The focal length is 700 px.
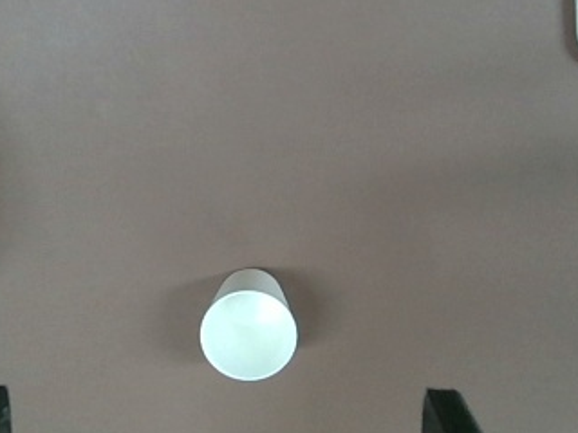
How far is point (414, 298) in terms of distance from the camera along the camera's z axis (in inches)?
25.53

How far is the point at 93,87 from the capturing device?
589 millimetres

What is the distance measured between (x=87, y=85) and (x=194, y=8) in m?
0.11

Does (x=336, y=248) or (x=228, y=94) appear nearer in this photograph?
(x=228, y=94)

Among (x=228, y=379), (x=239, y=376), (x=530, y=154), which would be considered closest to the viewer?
(x=239, y=376)

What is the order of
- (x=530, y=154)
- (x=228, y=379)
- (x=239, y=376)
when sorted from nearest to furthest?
(x=239, y=376) < (x=530, y=154) < (x=228, y=379)

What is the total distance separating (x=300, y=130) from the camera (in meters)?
0.60

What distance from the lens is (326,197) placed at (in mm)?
621

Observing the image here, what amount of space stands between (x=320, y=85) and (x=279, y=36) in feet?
0.18

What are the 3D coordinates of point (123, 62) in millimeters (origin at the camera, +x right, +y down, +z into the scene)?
(-141, -132, 584)

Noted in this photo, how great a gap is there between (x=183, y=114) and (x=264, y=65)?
0.268 feet

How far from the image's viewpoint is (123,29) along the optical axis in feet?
1.89

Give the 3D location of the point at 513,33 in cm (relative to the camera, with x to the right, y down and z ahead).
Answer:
(19.0, -15.6, 59.0)

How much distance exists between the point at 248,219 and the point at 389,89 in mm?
167

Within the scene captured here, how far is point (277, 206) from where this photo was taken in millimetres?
622

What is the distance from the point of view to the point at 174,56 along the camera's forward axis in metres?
0.58

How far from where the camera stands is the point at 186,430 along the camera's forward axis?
67.5 centimetres

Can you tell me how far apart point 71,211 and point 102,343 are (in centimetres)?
12.7

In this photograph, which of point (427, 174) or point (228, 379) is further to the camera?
point (228, 379)

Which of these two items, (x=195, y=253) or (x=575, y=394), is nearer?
(x=195, y=253)

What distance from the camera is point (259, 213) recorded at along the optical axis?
0.62 m

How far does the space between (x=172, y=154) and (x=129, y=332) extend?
172 millimetres

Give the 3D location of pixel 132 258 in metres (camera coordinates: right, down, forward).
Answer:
(-0.141, 0.038, 0.630)
